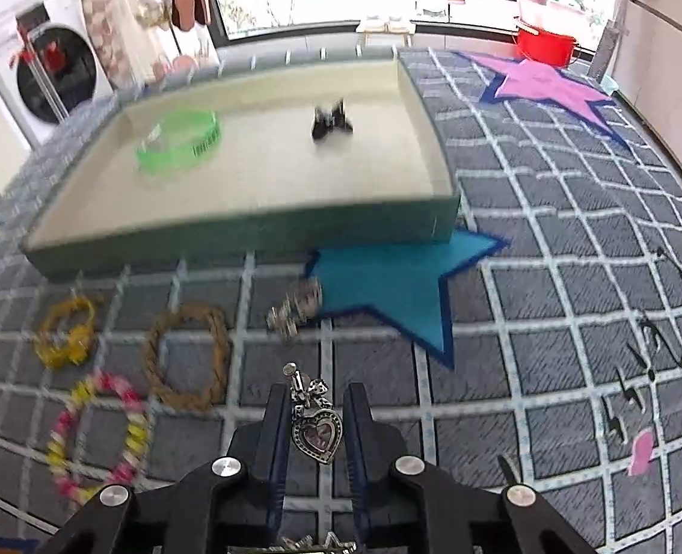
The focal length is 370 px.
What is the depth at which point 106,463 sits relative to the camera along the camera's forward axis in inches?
5.43

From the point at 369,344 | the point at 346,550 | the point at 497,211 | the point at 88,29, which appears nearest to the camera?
the point at 346,550

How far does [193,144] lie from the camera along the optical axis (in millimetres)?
260

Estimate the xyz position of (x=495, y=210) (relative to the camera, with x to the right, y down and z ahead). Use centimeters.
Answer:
(9.7, -4.2, 21.7)

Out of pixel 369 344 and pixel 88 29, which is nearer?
pixel 369 344

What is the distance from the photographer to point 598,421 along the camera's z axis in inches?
5.30

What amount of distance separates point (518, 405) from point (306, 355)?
0.102m

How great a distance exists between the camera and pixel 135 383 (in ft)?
0.538

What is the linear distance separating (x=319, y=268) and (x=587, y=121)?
1.048ft

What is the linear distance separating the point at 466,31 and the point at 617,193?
6.111 ft

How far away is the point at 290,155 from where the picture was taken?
0.260 metres

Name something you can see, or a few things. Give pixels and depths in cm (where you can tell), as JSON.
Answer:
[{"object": "rope ring", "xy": [187, 357]}, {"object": "bead bracelet", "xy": [96, 435]}, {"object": "tray", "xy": [252, 236], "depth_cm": 19.6}, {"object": "blue star", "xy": [397, 284], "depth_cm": 18.9}, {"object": "silver heart pendant", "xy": [320, 433], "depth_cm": 12.5}, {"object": "grey grid-pattern cloth", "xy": [565, 375], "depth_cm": 15.1}]

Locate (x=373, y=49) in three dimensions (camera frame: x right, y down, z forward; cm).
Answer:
(4.4, -28.0, 39.3)

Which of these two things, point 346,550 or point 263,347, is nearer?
point 346,550

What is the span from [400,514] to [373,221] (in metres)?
0.145

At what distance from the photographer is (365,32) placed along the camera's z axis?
4.936ft

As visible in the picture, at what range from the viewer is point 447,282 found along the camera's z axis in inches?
7.41

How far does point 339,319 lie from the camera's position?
7.08 inches
